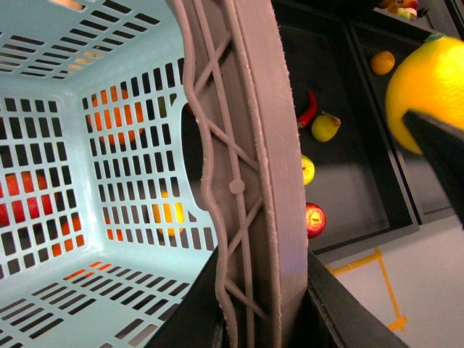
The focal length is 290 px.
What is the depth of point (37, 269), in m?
0.289
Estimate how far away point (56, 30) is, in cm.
21.9
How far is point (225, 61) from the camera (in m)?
0.070
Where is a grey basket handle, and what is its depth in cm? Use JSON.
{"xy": [254, 182], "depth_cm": 6.9}
